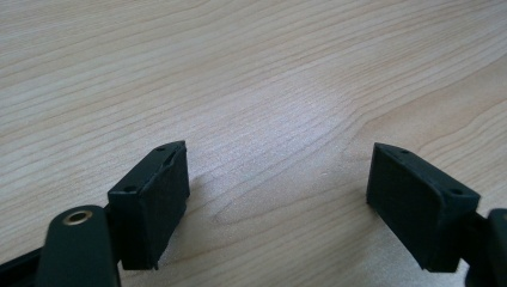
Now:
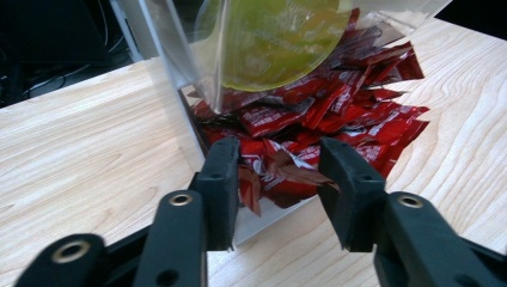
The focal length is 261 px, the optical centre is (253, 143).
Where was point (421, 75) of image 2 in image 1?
out of view
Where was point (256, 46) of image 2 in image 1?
out of view
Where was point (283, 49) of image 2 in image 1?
out of view
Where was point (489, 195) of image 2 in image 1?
out of view
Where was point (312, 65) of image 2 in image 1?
out of view
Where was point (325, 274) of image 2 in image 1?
out of view
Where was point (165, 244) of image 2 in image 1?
on the gripper
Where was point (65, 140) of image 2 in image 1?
out of view
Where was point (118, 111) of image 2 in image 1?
out of view
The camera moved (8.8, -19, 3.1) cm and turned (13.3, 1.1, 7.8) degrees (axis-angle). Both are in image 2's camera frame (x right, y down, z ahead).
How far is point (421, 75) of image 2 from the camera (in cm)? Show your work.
In image 1: out of view, so can't triangulate
Depth by eye ≈ 15.8 cm
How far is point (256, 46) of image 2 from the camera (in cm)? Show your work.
In image 1: out of view, so can't triangulate
Depth by eye ≈ 8.7 cm
